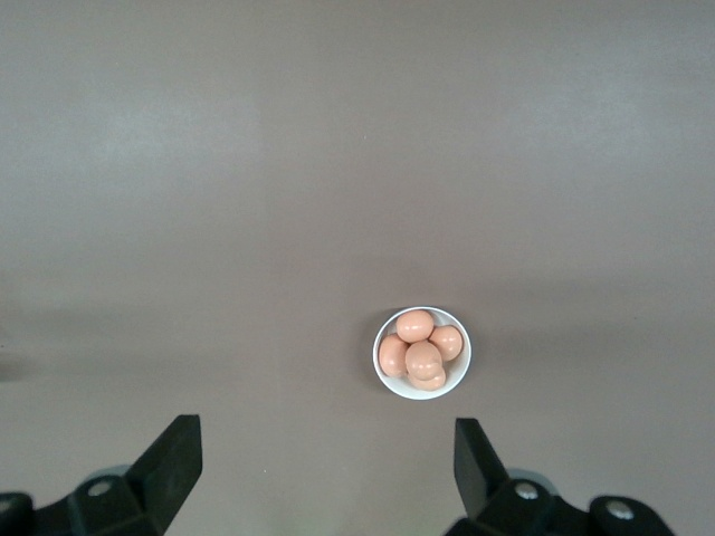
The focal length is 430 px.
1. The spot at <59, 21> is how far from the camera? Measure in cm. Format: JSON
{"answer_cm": 50.2}
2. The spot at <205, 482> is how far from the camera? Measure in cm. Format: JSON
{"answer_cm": 60.6}
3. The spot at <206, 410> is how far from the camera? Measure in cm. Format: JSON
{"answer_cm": 58.6}
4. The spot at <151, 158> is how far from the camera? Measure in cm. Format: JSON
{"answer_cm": 52.9}
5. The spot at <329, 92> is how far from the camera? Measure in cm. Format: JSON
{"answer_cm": 51.5}
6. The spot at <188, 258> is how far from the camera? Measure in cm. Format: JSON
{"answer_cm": 55.0}
